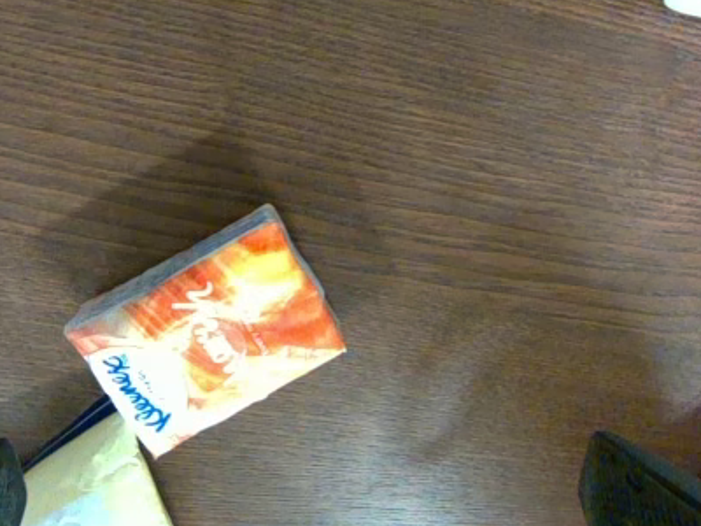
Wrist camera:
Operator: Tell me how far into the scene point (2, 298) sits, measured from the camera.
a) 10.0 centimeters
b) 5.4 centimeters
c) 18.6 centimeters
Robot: c)
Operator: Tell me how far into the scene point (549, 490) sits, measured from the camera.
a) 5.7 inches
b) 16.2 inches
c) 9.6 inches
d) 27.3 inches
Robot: c)
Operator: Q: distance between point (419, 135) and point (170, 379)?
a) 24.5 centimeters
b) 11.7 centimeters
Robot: b)
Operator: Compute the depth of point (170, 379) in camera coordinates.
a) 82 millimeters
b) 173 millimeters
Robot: b)
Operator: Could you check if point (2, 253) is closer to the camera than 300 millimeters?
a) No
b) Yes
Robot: b)
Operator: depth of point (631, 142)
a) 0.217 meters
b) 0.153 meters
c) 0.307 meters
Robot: a)
